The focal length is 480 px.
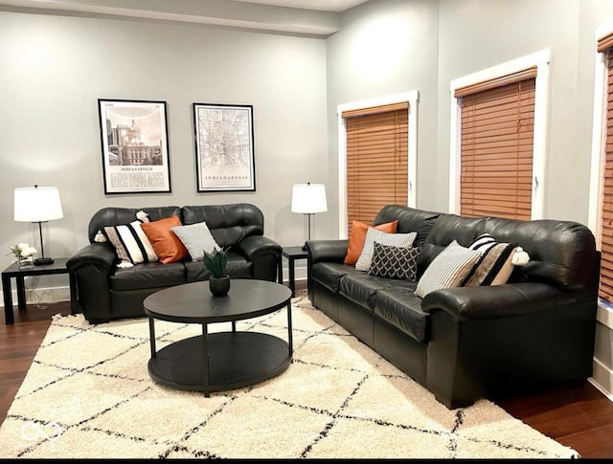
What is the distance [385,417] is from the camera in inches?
94.7

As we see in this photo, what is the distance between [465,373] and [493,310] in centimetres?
35

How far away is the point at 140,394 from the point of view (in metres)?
2.70

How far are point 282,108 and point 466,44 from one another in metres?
2.27

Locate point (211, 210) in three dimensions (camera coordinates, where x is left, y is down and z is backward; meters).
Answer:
(0.98, -0.22, -4.96)

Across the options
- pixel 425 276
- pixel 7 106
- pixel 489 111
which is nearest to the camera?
pixel 425 276

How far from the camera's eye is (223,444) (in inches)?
86.2

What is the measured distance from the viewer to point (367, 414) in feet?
8.00

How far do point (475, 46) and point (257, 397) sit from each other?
3105 mm

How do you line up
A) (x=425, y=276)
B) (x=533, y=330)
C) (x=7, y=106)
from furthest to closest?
(x=7, y=106)
(x=425, y=276)
(x=533, y=330)

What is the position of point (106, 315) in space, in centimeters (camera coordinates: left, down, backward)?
(167, 69, -400)

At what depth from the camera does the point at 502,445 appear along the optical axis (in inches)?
84.5

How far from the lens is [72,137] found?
480cm

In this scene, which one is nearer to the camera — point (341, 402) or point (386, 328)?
point (341, 402)

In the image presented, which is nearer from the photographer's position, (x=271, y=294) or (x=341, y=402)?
(x=341, y=402)

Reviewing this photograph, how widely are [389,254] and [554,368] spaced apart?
1.41 m

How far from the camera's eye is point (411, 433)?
2.25 metres

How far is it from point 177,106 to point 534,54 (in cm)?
348

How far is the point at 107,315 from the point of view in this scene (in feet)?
13.1

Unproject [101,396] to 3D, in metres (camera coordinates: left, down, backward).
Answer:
(1.15, 0.92, -2.69)

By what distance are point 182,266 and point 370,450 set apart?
262 cm

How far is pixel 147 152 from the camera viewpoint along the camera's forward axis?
5039 mm
